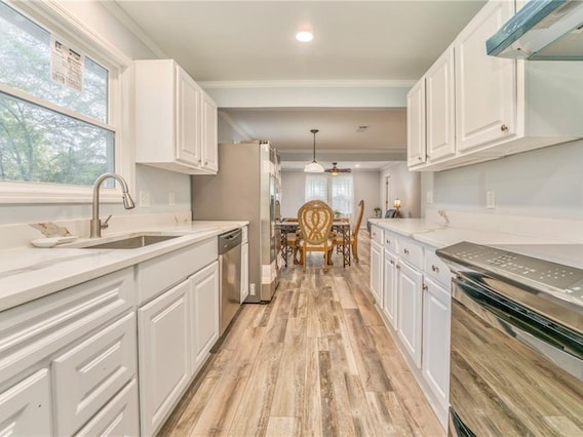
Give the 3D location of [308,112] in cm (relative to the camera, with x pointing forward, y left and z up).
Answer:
(395, -25, 153)

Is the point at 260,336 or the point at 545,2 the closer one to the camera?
the point at 545,2

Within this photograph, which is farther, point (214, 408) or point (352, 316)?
point (352, 316)

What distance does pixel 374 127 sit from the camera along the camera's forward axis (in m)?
4.82

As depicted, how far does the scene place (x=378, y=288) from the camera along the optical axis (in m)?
2.61

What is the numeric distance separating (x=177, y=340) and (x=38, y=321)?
795 millimetres

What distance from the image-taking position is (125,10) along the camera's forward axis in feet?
6.39

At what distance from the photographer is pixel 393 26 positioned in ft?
6.53

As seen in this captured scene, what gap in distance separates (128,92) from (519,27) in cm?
225

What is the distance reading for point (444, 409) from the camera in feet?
4.09

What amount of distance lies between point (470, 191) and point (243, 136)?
4.04 m

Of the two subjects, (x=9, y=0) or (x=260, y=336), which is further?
(x=260, y=336)

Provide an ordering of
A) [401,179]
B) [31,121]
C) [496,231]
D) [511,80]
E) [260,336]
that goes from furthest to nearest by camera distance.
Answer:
[401,179] → [260,336] → [496,231] → [31,121] → [511,80]

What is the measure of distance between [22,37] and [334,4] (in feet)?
5.59

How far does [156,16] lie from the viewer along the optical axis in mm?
1989

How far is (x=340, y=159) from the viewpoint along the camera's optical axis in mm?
7425

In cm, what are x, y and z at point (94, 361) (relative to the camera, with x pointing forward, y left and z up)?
(86, 59, -43)

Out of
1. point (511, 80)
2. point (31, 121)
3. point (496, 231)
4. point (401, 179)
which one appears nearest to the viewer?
point (511, 80)

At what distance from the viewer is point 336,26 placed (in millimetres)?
2014

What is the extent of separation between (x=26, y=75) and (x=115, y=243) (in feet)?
2.97

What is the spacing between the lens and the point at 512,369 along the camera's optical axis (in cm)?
74

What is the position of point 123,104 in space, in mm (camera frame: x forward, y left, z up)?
(2004, 1178, 808)

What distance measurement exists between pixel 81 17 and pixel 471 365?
2.58 m
